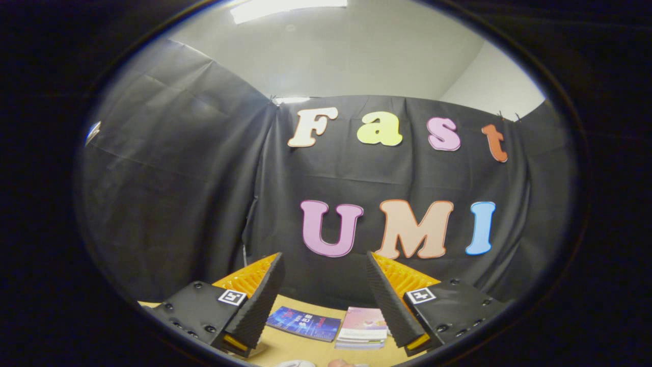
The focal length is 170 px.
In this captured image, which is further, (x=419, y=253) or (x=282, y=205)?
(x=282, y=205)

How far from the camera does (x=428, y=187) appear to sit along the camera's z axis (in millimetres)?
672

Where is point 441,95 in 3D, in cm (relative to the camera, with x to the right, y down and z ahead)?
(143.5, -140.8, 144.1)

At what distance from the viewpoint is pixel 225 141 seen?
0.716 meters

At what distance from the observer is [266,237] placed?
865 millimetres

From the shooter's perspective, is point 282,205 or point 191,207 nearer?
point 191,207

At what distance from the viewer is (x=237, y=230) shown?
0.815 metres

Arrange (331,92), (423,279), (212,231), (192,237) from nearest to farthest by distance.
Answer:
(423,279), (192,237), (212,231), (331,92)

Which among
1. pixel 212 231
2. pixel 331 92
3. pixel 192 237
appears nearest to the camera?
pixel 192 237

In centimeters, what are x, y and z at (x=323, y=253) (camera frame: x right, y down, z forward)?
(-3.5, 36.3, 77.9)

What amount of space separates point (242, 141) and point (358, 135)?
65.2 centimetres

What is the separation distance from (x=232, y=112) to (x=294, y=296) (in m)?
1.266

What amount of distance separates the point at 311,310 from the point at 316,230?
1.528ft

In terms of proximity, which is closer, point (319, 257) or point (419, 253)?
point (419, 253)

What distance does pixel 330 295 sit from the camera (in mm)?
740

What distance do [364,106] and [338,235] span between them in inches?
32.71

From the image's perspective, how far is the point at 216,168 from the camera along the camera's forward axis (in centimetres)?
68.8

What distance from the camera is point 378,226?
28.46 inches

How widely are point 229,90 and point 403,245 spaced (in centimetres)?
129.1

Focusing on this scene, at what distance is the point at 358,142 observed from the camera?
82.2 centimetres

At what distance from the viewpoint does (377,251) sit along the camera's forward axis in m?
0.703

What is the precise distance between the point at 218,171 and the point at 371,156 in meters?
0.773

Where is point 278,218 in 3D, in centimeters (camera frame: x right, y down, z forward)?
(-28.8, 18.3, 88.4)
